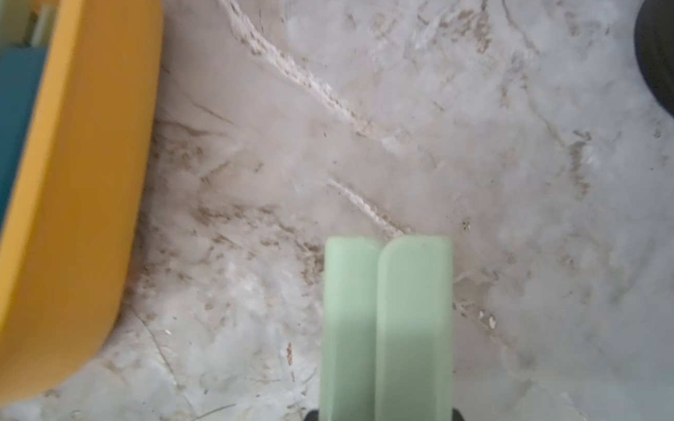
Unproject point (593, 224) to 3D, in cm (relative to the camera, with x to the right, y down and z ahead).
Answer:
(13.0, 0.6, 16.0)

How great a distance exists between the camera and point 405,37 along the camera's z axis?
207 mm

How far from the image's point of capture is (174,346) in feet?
0.591

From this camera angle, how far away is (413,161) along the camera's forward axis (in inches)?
7.28

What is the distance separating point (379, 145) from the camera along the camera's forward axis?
191mm

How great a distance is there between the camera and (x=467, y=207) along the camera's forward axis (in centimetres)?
17.3

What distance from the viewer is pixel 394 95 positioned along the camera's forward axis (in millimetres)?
198

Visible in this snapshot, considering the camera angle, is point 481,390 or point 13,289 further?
point 481,390

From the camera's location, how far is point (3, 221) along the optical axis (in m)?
0.172

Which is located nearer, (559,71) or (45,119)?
(45,119)

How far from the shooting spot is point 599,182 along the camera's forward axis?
0.165 m

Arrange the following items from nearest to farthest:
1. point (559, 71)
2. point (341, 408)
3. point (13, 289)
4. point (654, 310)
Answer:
point (341, 408), point (13, 289), point (654, 310), point (559, 71)

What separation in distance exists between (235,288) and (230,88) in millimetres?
108

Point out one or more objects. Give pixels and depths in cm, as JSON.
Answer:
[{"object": "marble table", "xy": [486, 137], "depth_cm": 18.2}]

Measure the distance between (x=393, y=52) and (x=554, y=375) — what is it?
0.181 meters

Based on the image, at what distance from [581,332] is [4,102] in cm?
28.9

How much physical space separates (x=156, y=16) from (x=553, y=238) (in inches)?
9.35

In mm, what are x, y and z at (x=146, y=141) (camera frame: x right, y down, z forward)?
(-97, -33, 198)
